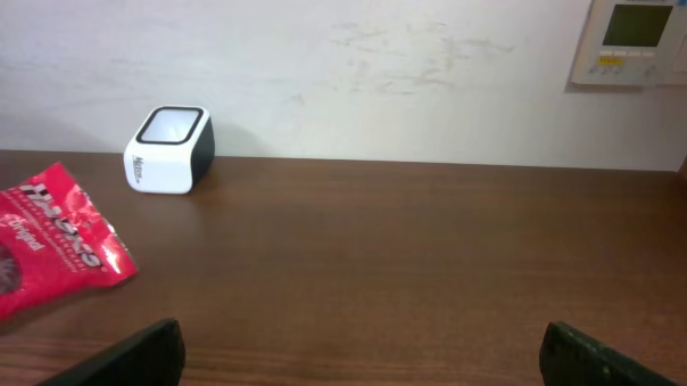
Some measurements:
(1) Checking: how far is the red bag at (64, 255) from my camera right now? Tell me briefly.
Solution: About 30.7cm from the camera.
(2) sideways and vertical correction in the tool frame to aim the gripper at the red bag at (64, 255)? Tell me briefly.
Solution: Move 25.1cm to the left and 9.6cm down.
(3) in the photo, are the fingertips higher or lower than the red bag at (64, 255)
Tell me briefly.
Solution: The fingertips are lower in the photo.
